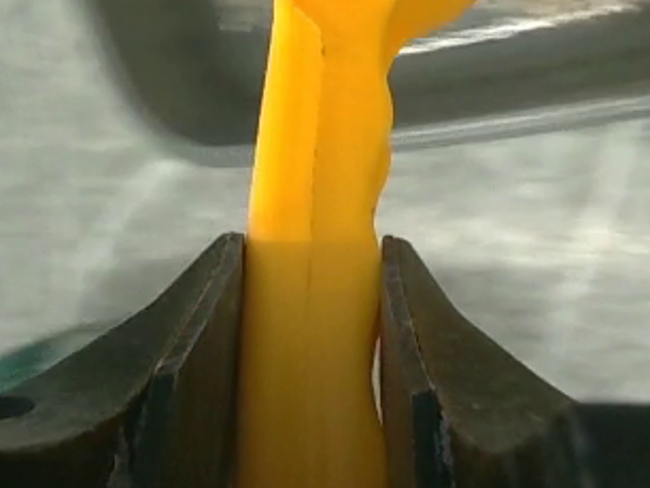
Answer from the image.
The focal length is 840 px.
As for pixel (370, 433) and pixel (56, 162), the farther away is pixel (56, 162).
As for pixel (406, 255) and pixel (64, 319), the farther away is pixel (64, 319).
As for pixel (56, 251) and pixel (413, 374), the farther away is pixel (56, 251).
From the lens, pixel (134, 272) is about 18.3 inches away.
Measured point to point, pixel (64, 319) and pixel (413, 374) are 18.2 inches apart.
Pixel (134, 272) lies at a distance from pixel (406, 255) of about 13.9 inches.
